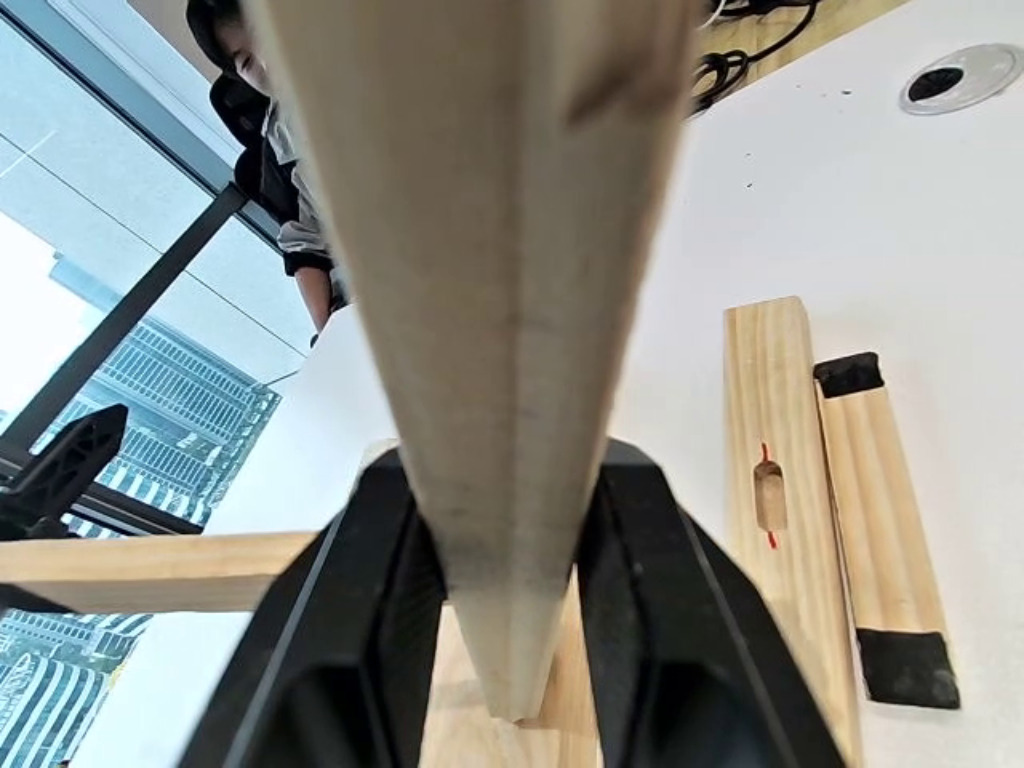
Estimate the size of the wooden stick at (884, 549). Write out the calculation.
Physical size ~ 13.0 cm
Edge pixels: (849, 358), (914, 704)
Size in pixels = sqrt((914 - 849)**2 + (704 - 358)**2) = 352 px
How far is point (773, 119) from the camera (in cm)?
35.7
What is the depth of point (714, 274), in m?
0.30
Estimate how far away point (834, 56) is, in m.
0.35
